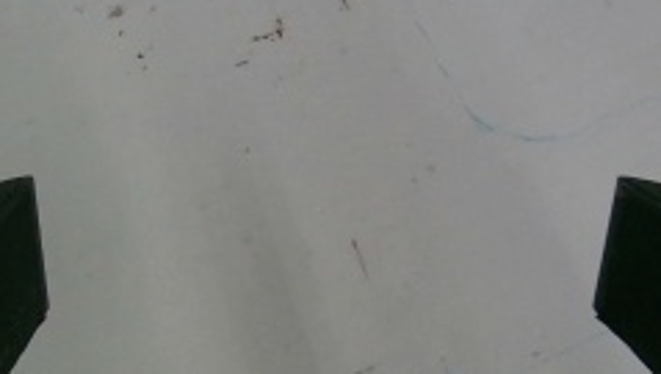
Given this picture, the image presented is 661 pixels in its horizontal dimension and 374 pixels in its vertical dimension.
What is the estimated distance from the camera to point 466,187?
24.0cm

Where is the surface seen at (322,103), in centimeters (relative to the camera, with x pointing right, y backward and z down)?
(-0.4, -24.1, -3.3)

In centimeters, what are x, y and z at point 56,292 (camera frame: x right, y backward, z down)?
(-9.9, -21.0, 3.8)

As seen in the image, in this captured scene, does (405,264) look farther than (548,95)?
No

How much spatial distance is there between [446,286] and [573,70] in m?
0.107

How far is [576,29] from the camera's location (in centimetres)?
26.4

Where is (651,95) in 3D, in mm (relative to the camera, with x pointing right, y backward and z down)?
(130, -260, -38)

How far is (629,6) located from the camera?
269 mm

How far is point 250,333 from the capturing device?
0.216 metres

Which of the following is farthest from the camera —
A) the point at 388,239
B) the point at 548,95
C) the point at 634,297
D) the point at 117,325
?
the point at 548,95

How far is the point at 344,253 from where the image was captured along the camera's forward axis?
227 mm

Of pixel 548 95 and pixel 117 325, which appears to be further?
pixel 548 95

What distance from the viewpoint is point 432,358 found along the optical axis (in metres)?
0.222

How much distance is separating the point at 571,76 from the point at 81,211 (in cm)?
20.3

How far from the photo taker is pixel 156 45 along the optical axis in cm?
23.7

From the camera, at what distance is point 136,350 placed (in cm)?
20.9

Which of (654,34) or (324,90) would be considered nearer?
(324,90)

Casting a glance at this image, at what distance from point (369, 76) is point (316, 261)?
7.8cm

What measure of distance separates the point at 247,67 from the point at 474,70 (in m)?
0.093

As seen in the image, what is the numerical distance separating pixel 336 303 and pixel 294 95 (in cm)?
8.2

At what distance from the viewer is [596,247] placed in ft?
0.789

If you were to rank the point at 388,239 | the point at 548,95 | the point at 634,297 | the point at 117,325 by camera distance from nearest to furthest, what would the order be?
the point at 634,297 < the point at 117,325 < the point at 388,239 < the point at 548,95

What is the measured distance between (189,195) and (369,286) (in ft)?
0.246
